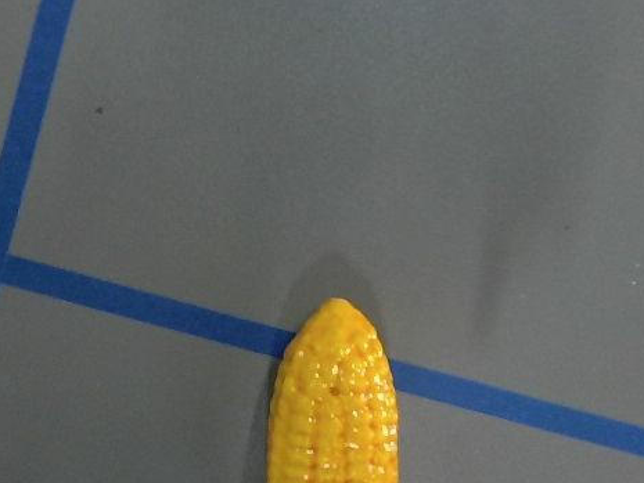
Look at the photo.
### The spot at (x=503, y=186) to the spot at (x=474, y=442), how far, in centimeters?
It comes to 8.7 cm.

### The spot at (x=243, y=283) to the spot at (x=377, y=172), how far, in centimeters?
It comes to 5.6 cm.

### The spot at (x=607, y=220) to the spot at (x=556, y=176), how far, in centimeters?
It comes to 2.3 cm.

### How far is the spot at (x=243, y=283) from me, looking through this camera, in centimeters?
Somewhere near 20.6 cm.

